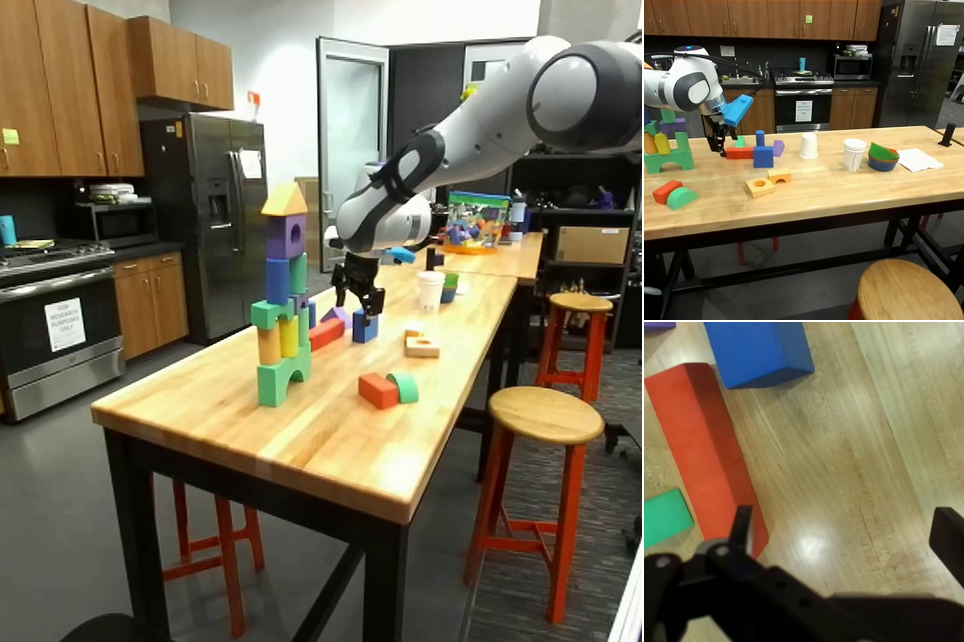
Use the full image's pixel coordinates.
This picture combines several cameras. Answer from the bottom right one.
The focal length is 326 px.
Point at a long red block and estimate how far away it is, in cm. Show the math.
Location: (698, 450)
Opposite edges: (680, 475), (742, 452)
Span in the image = √((742 - 680)² + (475 - 452)²) = 66 px
Physical span ≈ 5.1 cm
Distance = focal length · physical span / span in the image = 326 · 5.1 / 66 = 25.2 cm
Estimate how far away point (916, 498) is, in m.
0.24
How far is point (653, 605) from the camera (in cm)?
8.6
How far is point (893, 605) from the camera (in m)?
0.09
